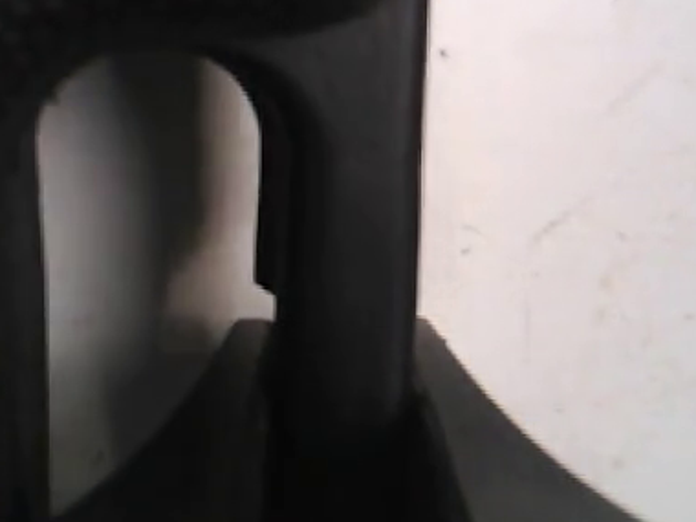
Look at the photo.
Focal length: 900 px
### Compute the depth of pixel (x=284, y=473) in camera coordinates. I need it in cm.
9.9

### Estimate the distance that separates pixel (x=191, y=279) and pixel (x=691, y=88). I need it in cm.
8.2

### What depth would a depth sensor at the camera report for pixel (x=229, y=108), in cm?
12.1

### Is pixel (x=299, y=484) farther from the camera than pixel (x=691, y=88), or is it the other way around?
pixel (x=691, y=88)

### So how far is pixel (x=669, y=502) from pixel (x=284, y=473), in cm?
9.2

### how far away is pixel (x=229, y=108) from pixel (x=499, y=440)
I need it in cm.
5.8

